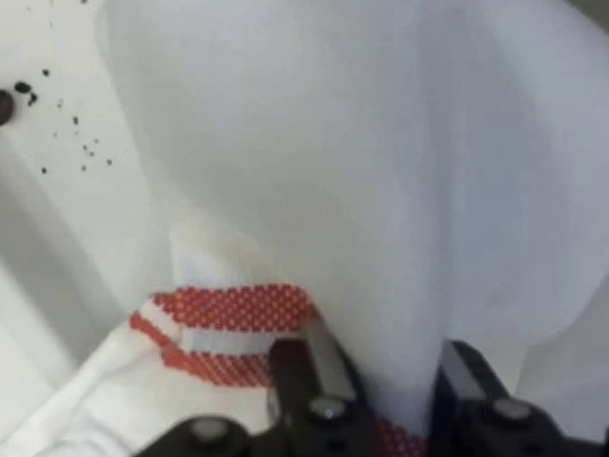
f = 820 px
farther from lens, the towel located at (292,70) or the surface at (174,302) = the surface at (174,302)
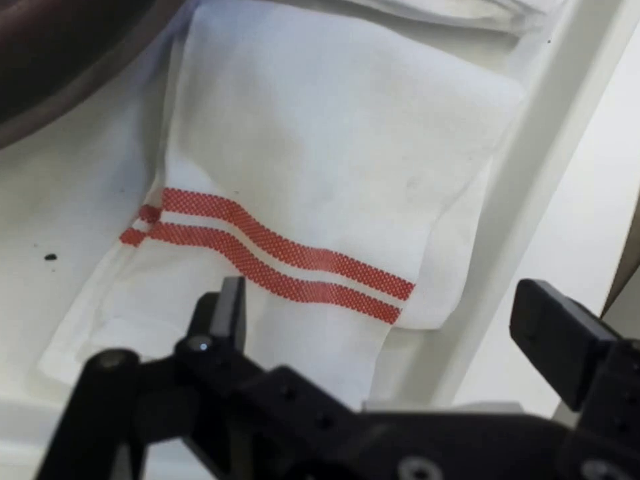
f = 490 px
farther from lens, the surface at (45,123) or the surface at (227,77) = the surface at (227,77)
